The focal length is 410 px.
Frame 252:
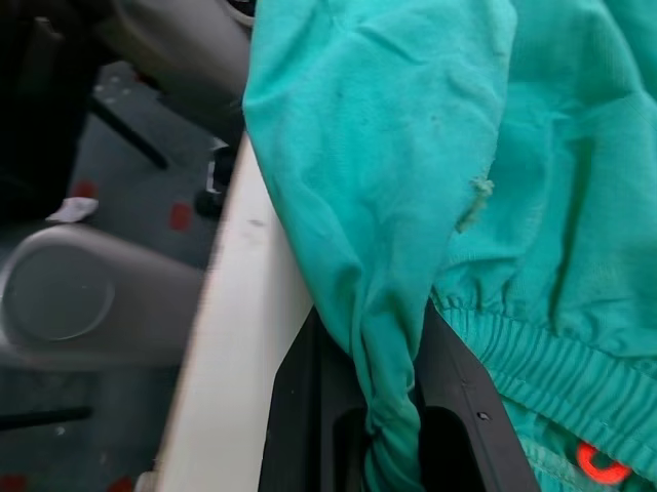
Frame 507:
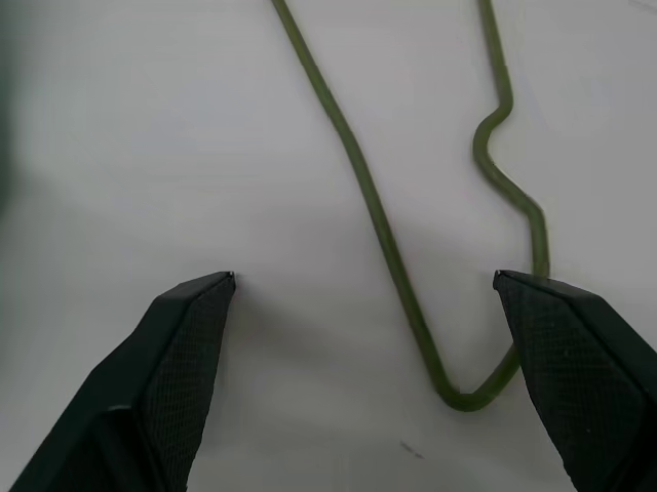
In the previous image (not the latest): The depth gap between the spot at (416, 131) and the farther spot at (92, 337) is 19.9 cm.
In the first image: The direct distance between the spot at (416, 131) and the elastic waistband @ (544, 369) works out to 6.4 cm.
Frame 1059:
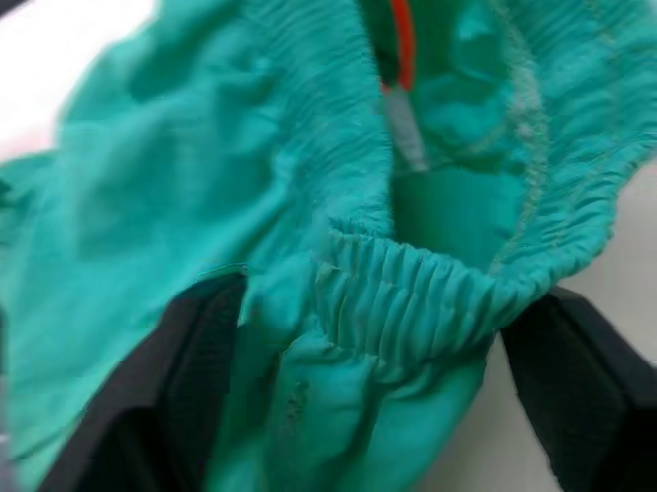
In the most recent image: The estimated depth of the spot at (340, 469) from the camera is 8.4 cm.
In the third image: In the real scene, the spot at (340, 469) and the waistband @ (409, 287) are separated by 4.3 cm, point to point.
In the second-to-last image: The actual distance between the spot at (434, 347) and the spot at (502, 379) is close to 1.7 cm.
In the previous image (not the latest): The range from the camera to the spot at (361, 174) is 10.7 cm.
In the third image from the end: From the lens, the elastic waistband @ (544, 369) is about 9.5 cm away.
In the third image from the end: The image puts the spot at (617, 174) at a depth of 9.6 cm.
